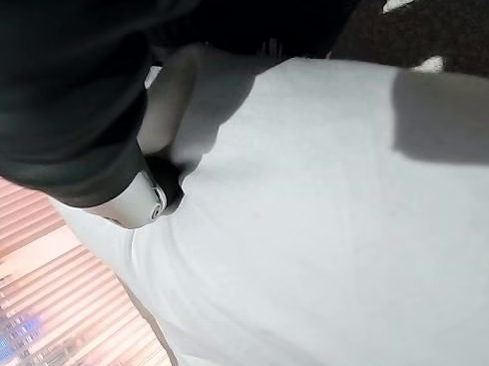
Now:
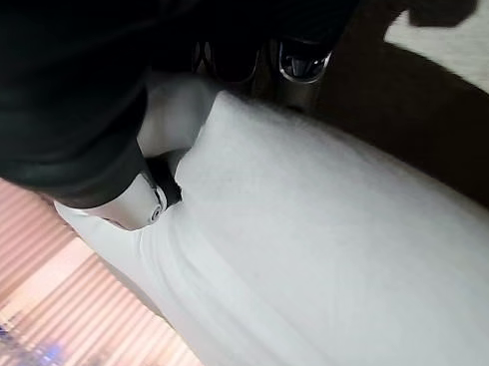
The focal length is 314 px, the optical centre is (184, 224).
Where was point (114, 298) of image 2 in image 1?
[103, 287]
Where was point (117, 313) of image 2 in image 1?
[105, 303]
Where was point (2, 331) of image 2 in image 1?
out of view
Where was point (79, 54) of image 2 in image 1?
on the gripper
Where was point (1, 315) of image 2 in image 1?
out of view
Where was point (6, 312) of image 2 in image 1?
out of view
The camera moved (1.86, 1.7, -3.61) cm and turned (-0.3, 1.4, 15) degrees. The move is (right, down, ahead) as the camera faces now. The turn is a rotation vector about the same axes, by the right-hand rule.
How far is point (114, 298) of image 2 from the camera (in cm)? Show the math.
Same point in image 1: (103, 287)
Lens distortion: small
Without the rotation = (103, 287) rotated by (0.3, -1.4, -15) degrees = (114, 306)
Parallax in y = 306 − 298 = 8 px, too small to triangulate
Estimated depth ≈ 129.8 cm
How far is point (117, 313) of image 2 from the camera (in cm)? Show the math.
Same point in image 1: (105, 303)
Lens distortion: small
Without the rotation = (105, 303) rotated by (0.3, -1.4, -15) degrees = (120, 321)
Parallax in y = 321 − 313 = 8 px, too small to triangulate
Estimated depth ≈ 127.8 cm
